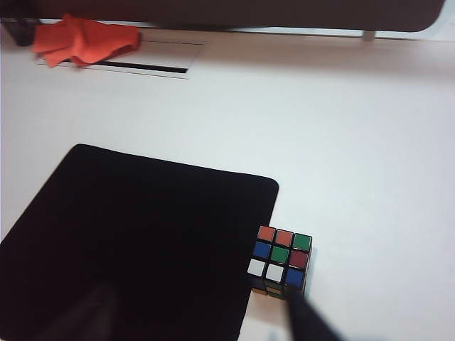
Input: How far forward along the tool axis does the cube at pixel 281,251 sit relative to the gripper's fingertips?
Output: Something like 179 millimeters.
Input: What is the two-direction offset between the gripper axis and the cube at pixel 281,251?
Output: Go 57 millimeters right and 165 millimeters down.
